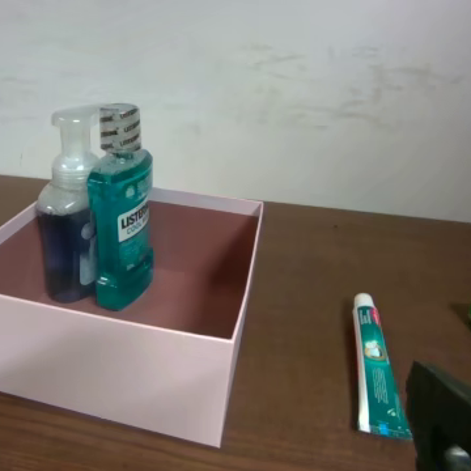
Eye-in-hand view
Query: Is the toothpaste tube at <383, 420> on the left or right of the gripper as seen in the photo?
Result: right
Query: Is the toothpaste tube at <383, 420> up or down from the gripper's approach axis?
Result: down
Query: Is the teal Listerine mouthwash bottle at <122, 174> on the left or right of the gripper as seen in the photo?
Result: left
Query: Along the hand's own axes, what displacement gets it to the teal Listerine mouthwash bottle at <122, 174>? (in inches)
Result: left 1.9 inches, down 1.0 inches, forward 9.8 inches
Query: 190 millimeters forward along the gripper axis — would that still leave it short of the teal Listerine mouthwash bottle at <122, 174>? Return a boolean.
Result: true
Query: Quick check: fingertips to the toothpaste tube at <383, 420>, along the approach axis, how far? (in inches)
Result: ~5.3 inches
